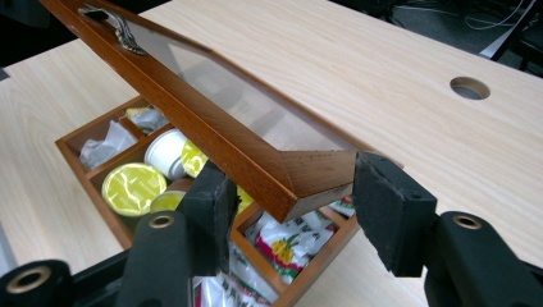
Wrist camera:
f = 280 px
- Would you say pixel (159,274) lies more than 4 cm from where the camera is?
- Yep
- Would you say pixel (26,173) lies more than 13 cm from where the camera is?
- Yep
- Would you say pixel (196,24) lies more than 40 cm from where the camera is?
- Yep
